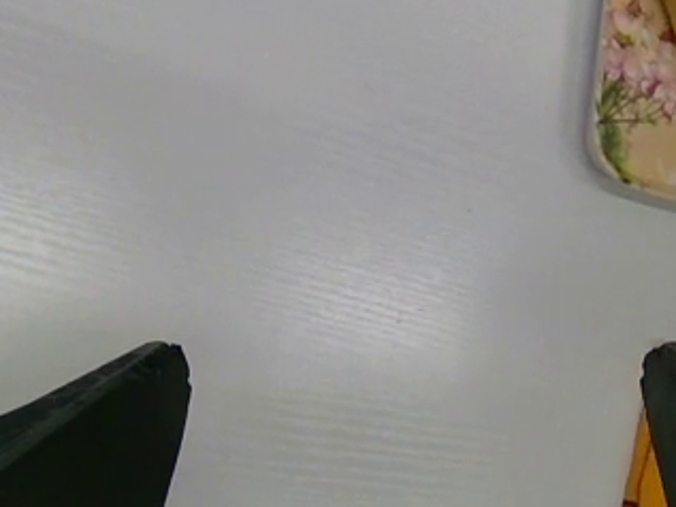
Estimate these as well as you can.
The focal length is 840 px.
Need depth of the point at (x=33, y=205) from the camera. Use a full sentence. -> The camera is separated from the point at (x=33, y=205) by 28 centimeters.
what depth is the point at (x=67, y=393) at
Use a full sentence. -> Seen from the camera, the point at (x=67, y=393) lies at a depth of 12 centimeters.
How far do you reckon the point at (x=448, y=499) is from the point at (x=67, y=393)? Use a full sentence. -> Taking depth into account, the point at (x=448, y=499) and the point at (x=67, y=393) are 23 centimeters apart.
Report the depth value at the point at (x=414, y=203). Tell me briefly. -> The depth at the point at (x=414, y=203) is 32 centimeters.
